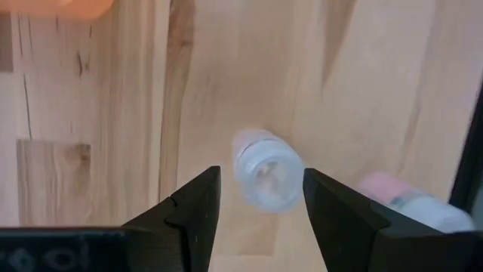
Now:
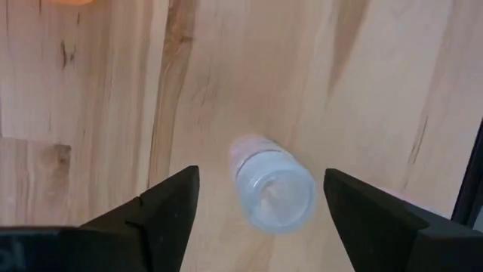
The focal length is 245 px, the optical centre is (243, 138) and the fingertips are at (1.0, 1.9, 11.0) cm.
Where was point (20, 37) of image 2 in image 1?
[42, 51]
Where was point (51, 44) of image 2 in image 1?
[68, 55]
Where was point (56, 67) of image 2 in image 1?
[73, 76]
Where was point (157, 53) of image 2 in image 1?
[161, 58]
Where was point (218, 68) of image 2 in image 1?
[217, 68]
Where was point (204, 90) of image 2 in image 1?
[205, 89]
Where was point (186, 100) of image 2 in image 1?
[190, 99]
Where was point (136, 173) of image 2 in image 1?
[149, 166]
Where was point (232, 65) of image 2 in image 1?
[229, 64]
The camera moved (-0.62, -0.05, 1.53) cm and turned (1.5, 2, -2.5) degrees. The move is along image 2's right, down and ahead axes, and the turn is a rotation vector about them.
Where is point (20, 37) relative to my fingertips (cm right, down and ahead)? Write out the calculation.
In image 1: (42, 51)
Lens distortion: small
Corrected for the turn = (42, 51) rotated by (-1.5, -2, 2.5) degrees = (33, 47)
Parallax in x = 33 - 20 = 13 px
Pixels from centre = 33 - 243 = -210 px
Depth = (focal length × move right - pixels from centre × move ahead) / parallax = (245 × (-0.62) - (-210) × 1.53) / 13 = (-151.9 - (-321.3)) / 13 = 169.4 / 13 = 13.0 cm
Right of the camera = (x - centre x) × depth / focal length = (20 - 243) × 13.0 / 245 = -11.8 cm
Down from the camera = (y - centre y) × depth / focal length = (37 - 138) × 13.0 / 245 = -5.4 cm
From the fingertips = (right, down, depth) - fingertips = (-11.8, -5.4, 13.0) - (1.0, 1.9, 11.0) = (-12.8, -7.3, 2.0) cm
Between the fingers? no
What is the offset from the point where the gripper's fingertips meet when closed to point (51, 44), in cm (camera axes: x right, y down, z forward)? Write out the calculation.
In image 1: (68, 55)
Lens distortion: small
Corrected for the turn = (68, 55) rotated by (-1.5, -2, 2.5) degrees = (60, 52)
Parallax in x = 60 - 51 = 9 px, too small to triangulate
Depth by eye ≈ 13.8 cm
Right of the camera = (x - centre x) × depth / focal length = (51 - 243) × 13.8 / 245 = -10.8 cm
Down from the camera = (y - centre y) × depth / focal length = (44 - 138) × 13.8 / 245 = -5.3 cm
From the fingertips = (right, down, depth) - fingertips = (-10.8, -5.3, 13.8) - (1.0, 1.9, 11.0) = (-11.8, -7.2, 2.8) cm
Between the fingers? no
